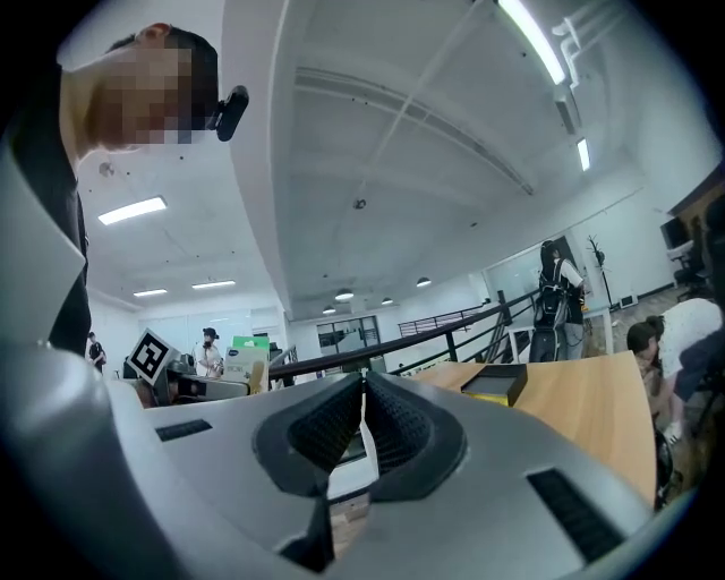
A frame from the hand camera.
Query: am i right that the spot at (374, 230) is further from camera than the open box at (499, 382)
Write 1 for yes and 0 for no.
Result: 1
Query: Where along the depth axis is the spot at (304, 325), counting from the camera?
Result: 7.25 m
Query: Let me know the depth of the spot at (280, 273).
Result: 2.44 m
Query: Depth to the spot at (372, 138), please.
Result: 1.93 m
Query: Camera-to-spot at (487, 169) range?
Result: 2.59 m
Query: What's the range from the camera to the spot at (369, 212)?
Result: 3.52 m
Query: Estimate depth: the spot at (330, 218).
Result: 3.45 m
